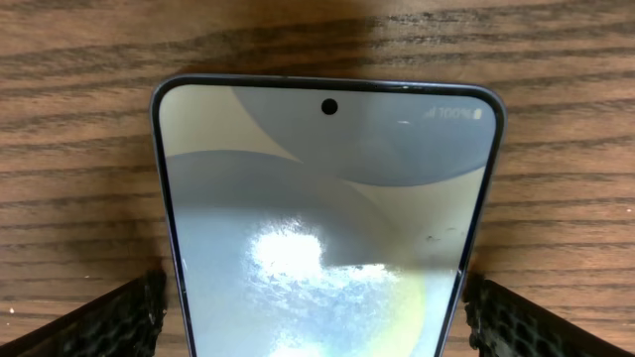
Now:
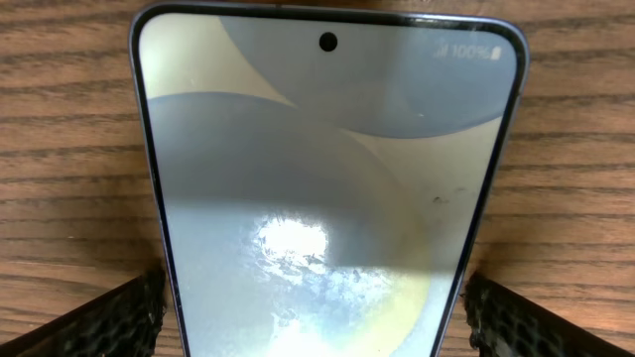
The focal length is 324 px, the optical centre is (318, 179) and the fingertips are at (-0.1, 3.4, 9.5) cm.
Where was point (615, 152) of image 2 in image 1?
[588, 189]
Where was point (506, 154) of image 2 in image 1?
[492, 193]
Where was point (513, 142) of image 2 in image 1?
[497, 182]
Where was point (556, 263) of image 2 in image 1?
[541, 288]
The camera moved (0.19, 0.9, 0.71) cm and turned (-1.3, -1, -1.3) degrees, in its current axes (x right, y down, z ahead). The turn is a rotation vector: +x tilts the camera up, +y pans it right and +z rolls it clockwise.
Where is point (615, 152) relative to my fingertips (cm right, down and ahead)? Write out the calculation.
In image 1: (588, 189)
Lens distortion: small
Corrected for the turn = (588, 189) rotated by (1.3, 1, 1.3) degrees = (597, 188)
Parallax in y = 188 − 152 = 36 px
Pixels from centre = 188 − 179 = 9 px
Depth = (focal length × move down − pixels from centre × move ahead) / parallax = (324 × 0.9 − 9 × 0.71) / 36 = (291.6 − 6.39) / 36 = 285.21 / 36 = 7.9 cm
Right of the camera = (x − centre x) × depth / focal length = (615 − 318) × 7.9 / 324 = 7.2 cm
Down from the camera = (y − centre y) × depth / focal length = (152 − 179) × 7.9 / 324 = -0.7 cm
From the fingertips = (right, down, depth) − fingertips = (7.2, -0.7, 7.9) − (-0.1, 3.4, 9.5) = (7.3, -4.1, -1.6) cm
Would closing now pinch that exact spot? no
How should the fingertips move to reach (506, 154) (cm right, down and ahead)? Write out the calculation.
In image 1: (492, 193)
Lens distortion: small
Corrected for the turn = (492, 193) rotated by (1.3, 1, 1.3) degrees = (499, 190)
Parallax in y = 190 − 154 = 36 px
Pixels from centre = 190 − 179 = 11 px
Depth = (focal length × move down − pixels from centre × move ahead) / parallax = (324 × 0.9 − 11 × 0.71) / 36 = (291.6 − 7.81) / 36 = 283.79 / 36 = 7.9 cm
Right of the camera = (x − centre x) × depth / focal length = (506 − 318) × 7.9 / 324 = 4.6 cm
Down from the camera = (y − centre y) × depth / focal length = (154 − 179) × 7.9 / 324 = -0.6 cm
From the fingertips = (right, down, depth) − fingertips = (4.6, -0.6, 7.9) − (-0.1, 3.4, 9.5) = (4.7, -4.0, -1.6) cm
Would closing now pinch that exact spot? no
